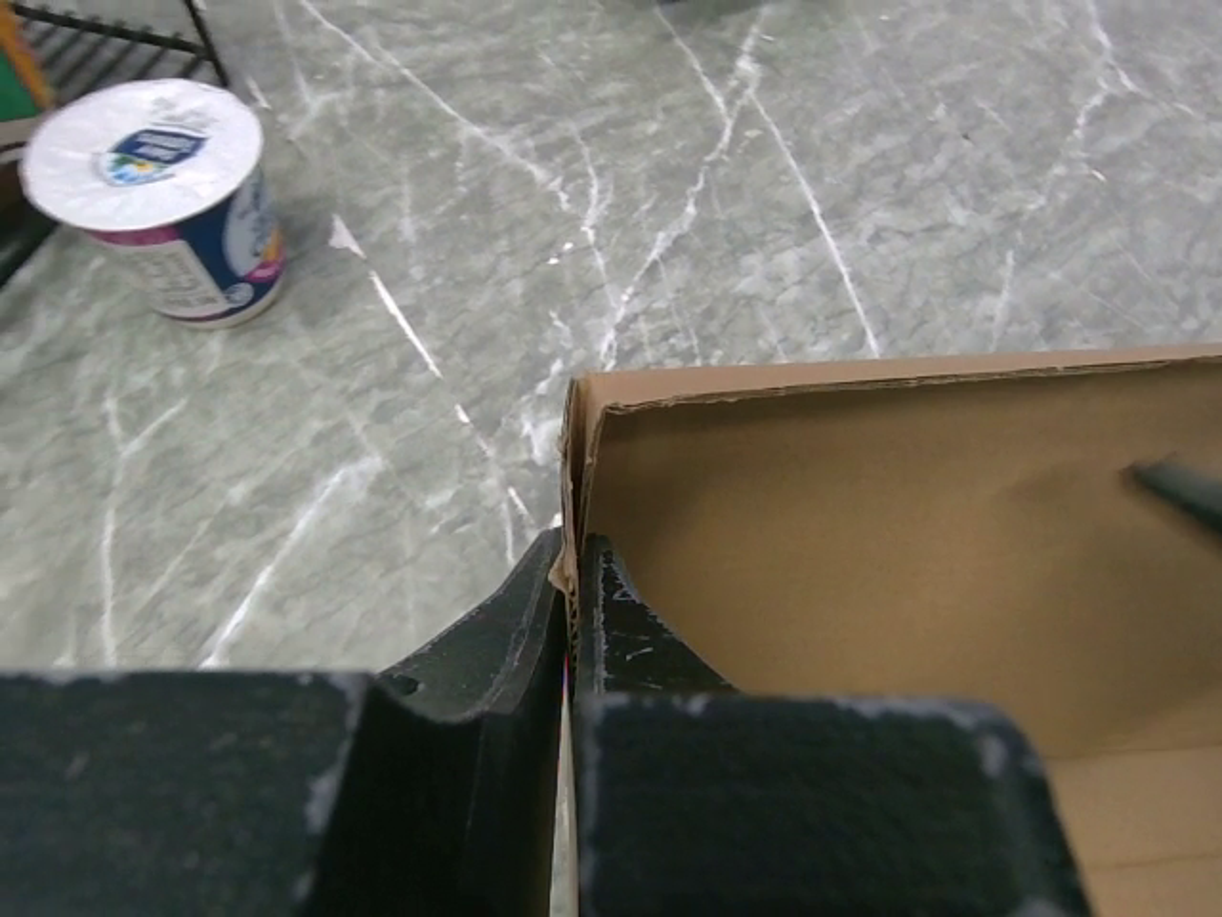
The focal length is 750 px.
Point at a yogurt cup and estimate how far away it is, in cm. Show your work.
Position in the image: (146, 163)
Edge pixels: (119, 257), (247, 108)
Span in the image = sqrt((247 - 119)^2 + (257 - 108)^2) = 196 px
Real span: about 6.7 cm
Depth = focal length * real span / span in the image = 750 * 6.7 / 196 = 25.6 cm
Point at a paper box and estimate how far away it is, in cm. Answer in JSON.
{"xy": [905, 526], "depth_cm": 16.4}
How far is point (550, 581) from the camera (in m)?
0.114
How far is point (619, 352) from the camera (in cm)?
29.7
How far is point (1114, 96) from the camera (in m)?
0.405
